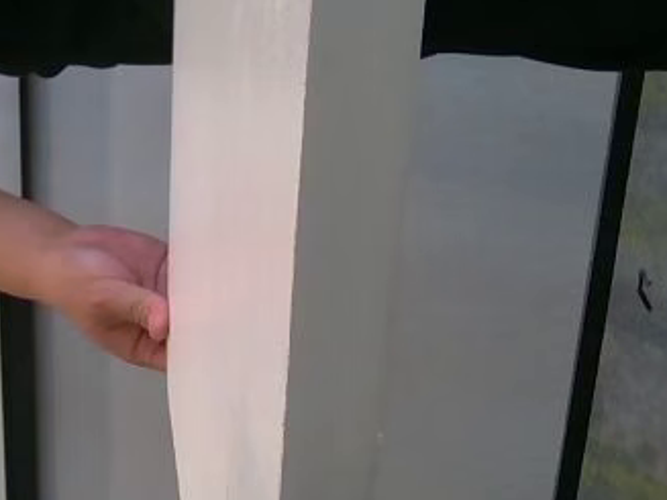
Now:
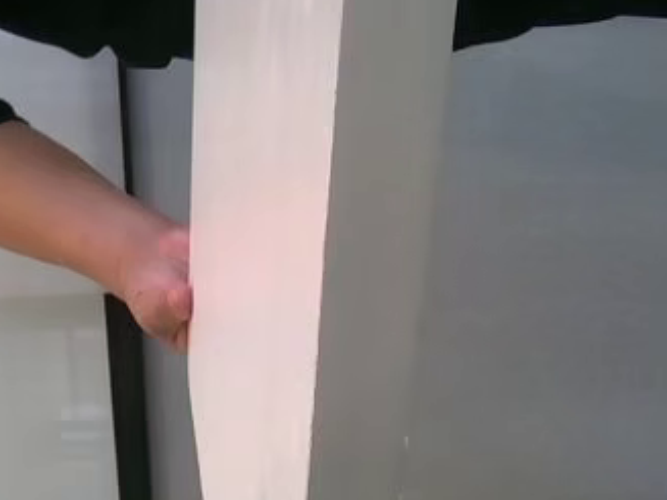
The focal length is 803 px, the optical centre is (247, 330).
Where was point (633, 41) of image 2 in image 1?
[522, 60]
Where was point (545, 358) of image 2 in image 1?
[429, 359]
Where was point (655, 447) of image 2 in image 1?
[533, 452]
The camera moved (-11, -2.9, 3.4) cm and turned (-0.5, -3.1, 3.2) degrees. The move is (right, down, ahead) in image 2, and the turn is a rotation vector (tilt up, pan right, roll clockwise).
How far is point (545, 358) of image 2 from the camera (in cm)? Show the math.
In image 1: (429, 359)
Lens distortion: small
With the camera's turn undone = (429, 359) rotated by (0.5, 3.1, -3.2) degrees = (476, 341)
Disparity in x = 476 - 545 = -69 px
Pixels from centre = 476 - 247 = 229 px
Depth = (focal length * move right - pixels from centre * move ahead) / disparity = (803 * (-11) - 229 * 3.4) / (-69) = (-8833 - 778.6) / (-69) = -9611.6 / (-69) = 139.3 cm
